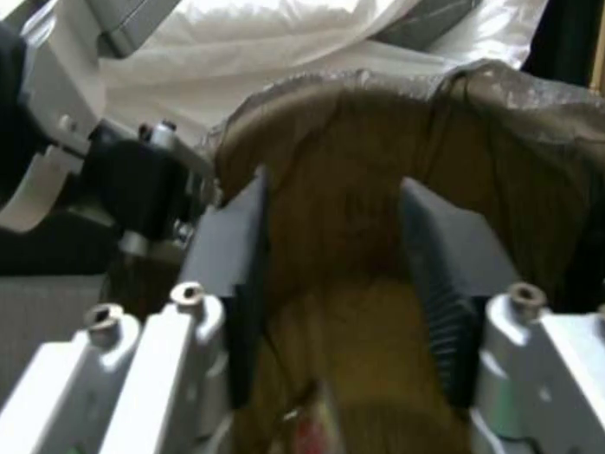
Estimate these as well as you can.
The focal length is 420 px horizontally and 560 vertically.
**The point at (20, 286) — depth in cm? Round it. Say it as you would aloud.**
sixty-two centimetres

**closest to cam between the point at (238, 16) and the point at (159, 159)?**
the point at (159, 159)

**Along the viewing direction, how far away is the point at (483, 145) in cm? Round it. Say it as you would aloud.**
twenty-one centimetres

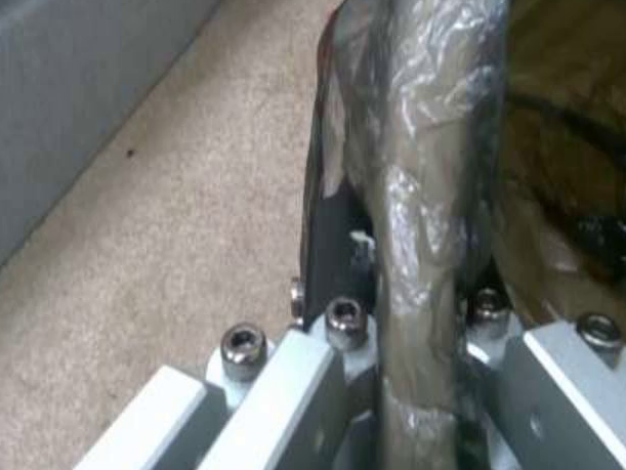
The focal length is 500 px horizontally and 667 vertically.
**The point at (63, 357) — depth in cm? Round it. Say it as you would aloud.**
forty-nine centimetres

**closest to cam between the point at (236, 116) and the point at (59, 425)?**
the point at (59, 425)

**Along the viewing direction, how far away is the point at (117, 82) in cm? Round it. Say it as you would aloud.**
sixty centimetres

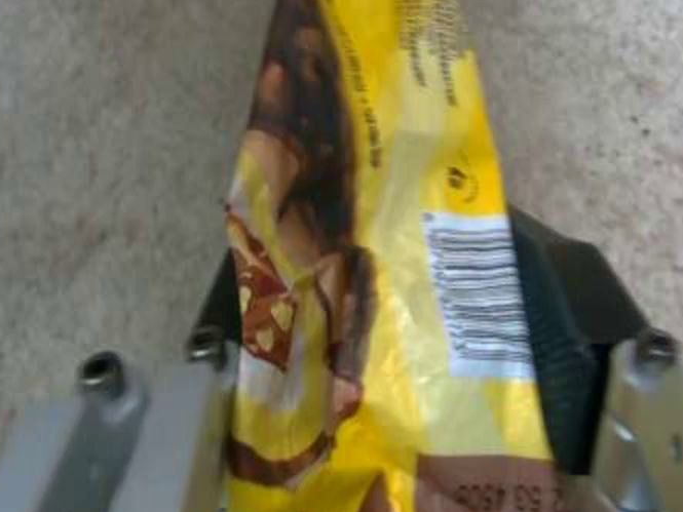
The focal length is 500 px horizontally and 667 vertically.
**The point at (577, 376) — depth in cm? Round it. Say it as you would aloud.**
nine centimetres

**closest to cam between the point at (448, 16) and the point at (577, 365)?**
the point at (577, 365)

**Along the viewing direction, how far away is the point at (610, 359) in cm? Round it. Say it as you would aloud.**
eight centimetres

